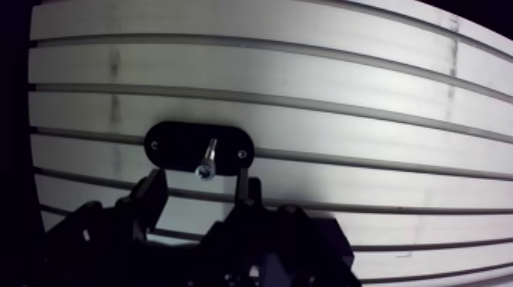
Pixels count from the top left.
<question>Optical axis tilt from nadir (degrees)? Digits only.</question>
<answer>13</answer>
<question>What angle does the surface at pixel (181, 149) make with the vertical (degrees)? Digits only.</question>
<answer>88</answer>
